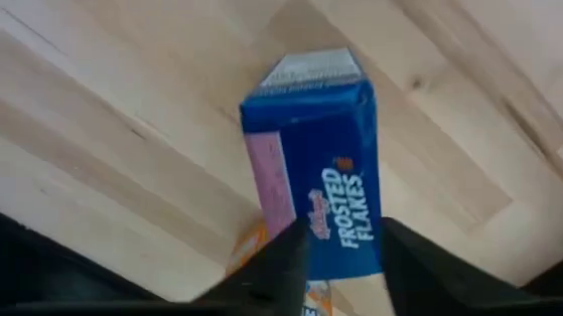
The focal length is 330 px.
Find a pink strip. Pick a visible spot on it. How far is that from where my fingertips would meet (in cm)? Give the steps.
Where the fingertips would meet: pixel (352, 235), depth ≈ 10.9 cm
Pink strip: pixel (263, 144), depth ≈ 10.5 cm
Ahead = object depth - fingertip depth = 10.5 - 10.9 = -0.4 cm
Right of the fingertips ≈ -2.9 cm
Down from the fingertips ≈ -3.0 cm
Straight-line distance = √(ahead² + right² + down²) = √((-0.4)² + (-2.9)² + (-3.0)²) = 4.2 cm
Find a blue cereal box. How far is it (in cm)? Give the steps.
Position in the image: (307, 110)
Edges: (254, 172), (377, 160)
Size in pixels = √((377 - 254)² + (172 - 160)²) = 124 px
True size ≈ 4.1 cm
Depth = focal length × true size / size in pixels = 330 × 4.1 / 124 = 10.9 cm
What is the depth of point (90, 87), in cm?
22.2
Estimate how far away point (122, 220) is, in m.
0.275
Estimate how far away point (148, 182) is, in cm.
25.6
